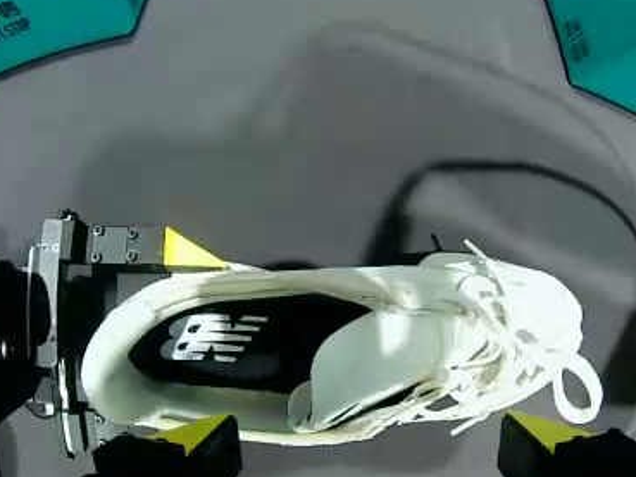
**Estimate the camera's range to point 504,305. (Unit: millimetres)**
164 millimetres

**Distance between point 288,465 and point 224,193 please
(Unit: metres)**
0.192 metres

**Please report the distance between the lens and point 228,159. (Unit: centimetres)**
24.0 centimetres

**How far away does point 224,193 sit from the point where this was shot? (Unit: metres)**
0.237 metres

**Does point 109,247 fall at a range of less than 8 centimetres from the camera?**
nope

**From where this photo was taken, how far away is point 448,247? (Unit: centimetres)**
24.6 centimetres

